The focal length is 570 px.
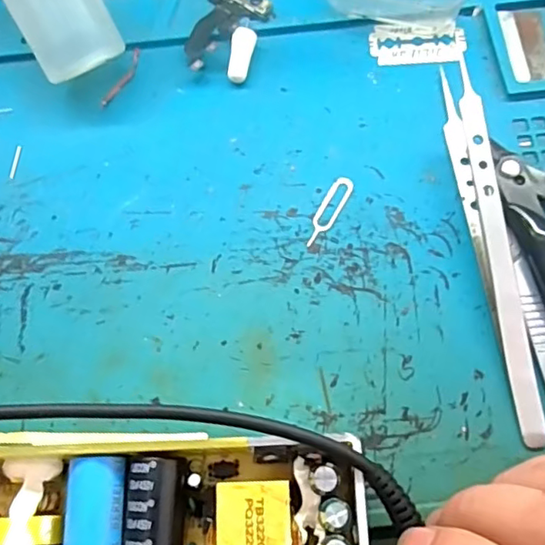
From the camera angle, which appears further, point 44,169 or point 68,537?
point 44,169

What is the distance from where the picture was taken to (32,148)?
0.798 feet

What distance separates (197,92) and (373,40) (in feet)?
0.27

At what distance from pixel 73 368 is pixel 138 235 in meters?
0.06

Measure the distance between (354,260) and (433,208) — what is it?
0.129 feet

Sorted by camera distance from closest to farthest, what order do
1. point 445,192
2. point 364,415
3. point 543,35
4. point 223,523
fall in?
1. point 223,523
2. point 364,415
3. point 445,192
4. point 543,35

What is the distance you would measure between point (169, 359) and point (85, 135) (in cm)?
10.5

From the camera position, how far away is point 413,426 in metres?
0.20

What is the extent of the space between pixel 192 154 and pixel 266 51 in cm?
6.0

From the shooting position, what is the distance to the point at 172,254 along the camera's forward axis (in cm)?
22.6

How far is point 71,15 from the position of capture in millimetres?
229

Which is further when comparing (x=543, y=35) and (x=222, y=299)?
(x=543, y=35)

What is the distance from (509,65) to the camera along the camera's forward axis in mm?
248

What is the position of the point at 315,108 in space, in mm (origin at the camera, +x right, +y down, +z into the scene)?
(18, -71, 246)

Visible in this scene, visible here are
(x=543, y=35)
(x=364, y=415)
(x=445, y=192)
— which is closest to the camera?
(x=364, y=415)

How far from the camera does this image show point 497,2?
0.26 meters

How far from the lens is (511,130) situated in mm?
240

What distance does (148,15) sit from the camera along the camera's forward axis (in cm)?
25.9

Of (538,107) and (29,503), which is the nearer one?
(29,503)

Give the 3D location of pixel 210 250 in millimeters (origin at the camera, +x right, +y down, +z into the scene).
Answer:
(-25, -9, 226)

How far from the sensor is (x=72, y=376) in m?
0.21

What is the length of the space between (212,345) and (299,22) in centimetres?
15.0

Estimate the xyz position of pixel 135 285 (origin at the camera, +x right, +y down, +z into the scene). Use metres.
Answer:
(-0.053, 0.005, 0.222)
